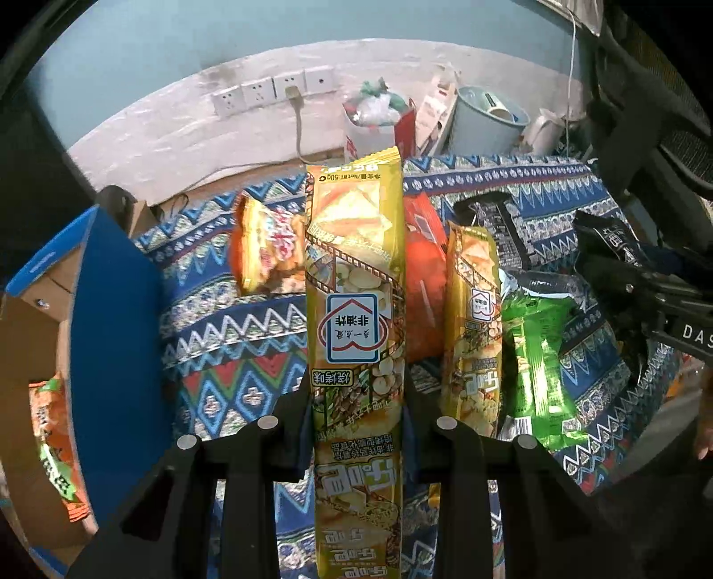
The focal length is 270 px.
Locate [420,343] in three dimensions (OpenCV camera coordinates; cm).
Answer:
(5.0, 3.3, 20.2)

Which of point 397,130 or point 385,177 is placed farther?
point 397,130

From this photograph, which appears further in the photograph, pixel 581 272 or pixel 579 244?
pixel 581 272

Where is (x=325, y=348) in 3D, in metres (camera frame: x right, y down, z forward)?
(-0.010, 0.016, 0.091)

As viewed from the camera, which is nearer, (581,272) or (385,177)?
(385,177)

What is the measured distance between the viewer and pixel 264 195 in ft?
0.816

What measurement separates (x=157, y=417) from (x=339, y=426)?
0.175m

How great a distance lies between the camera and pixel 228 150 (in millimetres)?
676

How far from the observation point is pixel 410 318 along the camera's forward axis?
8.06 inches

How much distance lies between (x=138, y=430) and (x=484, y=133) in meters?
0.909

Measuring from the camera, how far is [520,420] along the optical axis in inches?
6.06

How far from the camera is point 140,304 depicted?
0.598ft

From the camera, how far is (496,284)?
0.193 m

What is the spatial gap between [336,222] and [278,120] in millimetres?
767

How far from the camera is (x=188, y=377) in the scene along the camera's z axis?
185 mm

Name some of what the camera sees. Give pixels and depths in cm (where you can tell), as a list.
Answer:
- dark chair [645,111]
- orange pack [58,445]
- green pack [539,356]: 16.1 cm
- long yellow snack pack [354,285]: 9.4 cm
- pale bin [485,120]: 56.4 cm
- red-white bag [379,124]: 54.9 cm

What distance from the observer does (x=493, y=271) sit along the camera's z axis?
19.7 cm

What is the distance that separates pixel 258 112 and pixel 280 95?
80 millimetres
